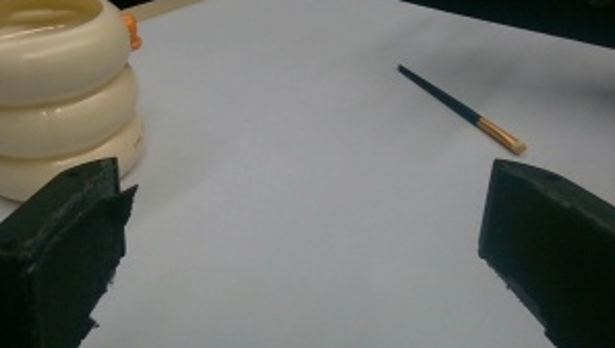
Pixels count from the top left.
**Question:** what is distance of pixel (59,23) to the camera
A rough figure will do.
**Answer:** About 27 centimetres.

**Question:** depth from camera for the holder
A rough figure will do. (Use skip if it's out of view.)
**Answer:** About 20 centimetres.

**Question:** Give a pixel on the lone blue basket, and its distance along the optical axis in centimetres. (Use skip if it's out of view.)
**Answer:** skip

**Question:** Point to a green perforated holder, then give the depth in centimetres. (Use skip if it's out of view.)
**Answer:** skip

